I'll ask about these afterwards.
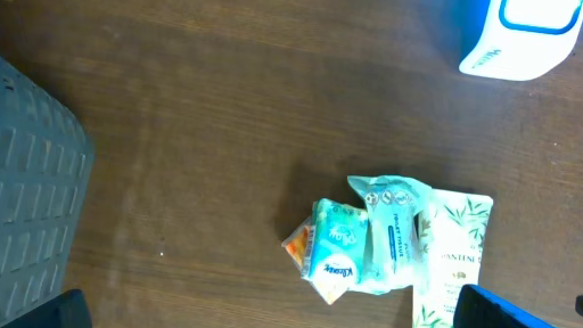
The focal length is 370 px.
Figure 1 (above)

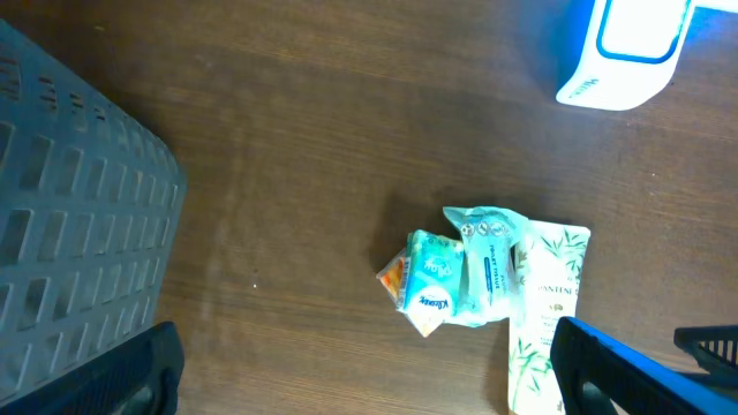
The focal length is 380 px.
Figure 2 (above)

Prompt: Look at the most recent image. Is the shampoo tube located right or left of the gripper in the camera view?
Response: right

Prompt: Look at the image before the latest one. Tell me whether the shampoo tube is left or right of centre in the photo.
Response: right

